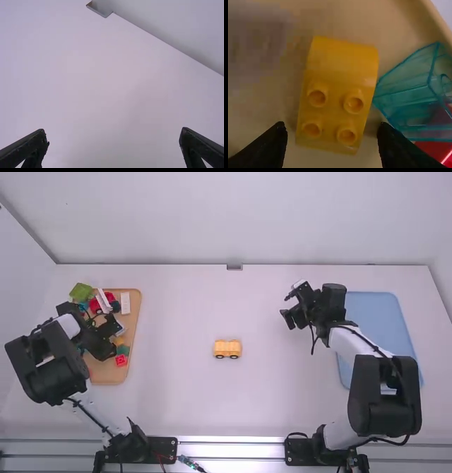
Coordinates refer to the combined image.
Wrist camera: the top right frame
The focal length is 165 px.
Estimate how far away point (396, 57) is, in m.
0.086
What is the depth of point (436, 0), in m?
0.079
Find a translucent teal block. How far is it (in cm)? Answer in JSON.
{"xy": [415, 95], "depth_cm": 8.0}
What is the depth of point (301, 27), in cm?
8.5
